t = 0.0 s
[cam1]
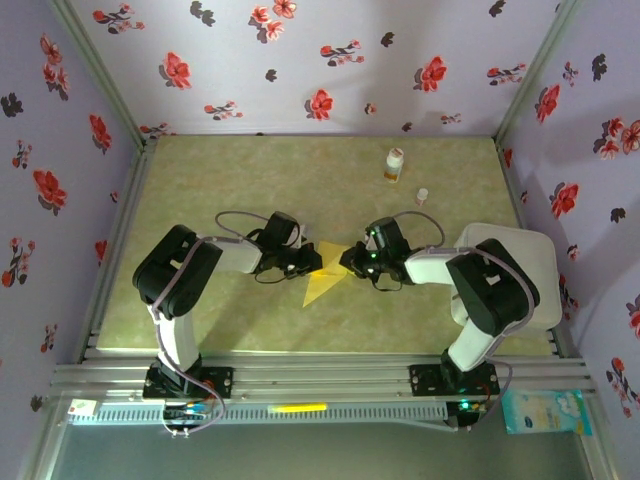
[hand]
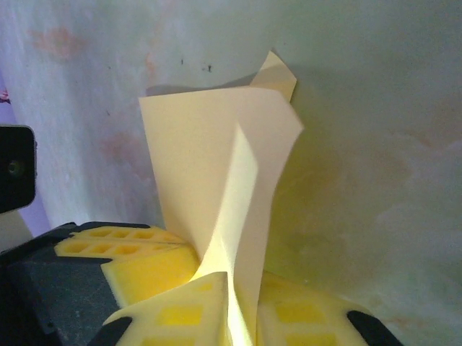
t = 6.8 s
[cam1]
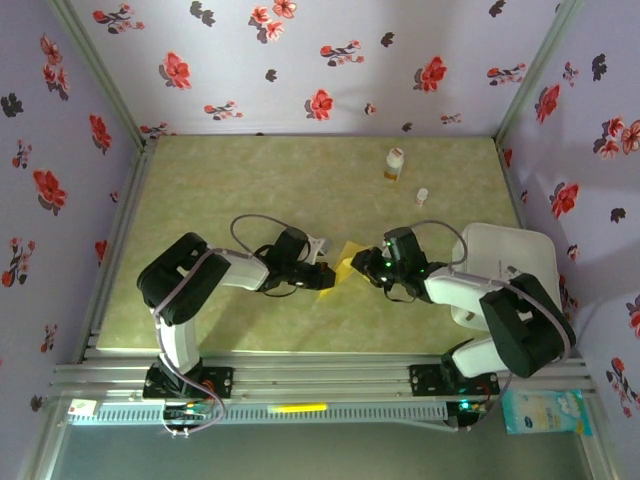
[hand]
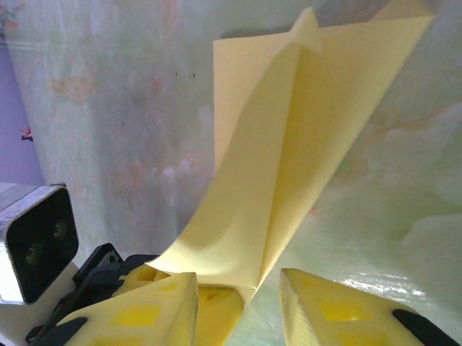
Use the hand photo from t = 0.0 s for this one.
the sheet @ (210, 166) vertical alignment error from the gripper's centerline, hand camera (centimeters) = 2.9 up
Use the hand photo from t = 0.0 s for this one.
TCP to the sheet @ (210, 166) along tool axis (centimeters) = 3.1
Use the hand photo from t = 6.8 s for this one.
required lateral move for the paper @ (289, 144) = right
